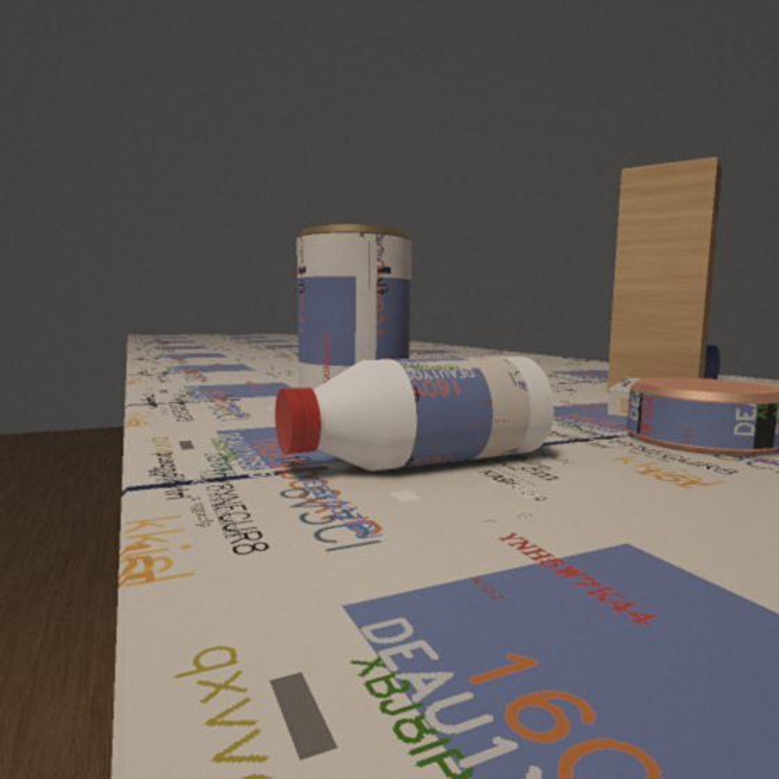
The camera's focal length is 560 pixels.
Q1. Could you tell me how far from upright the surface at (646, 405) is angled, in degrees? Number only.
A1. 0

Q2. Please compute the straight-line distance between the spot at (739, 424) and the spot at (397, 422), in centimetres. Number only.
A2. 19.4

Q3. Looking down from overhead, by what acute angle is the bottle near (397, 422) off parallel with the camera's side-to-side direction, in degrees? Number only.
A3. 25

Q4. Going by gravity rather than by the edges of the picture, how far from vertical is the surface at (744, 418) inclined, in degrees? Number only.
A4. 0

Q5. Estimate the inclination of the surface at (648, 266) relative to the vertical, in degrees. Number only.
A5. 0

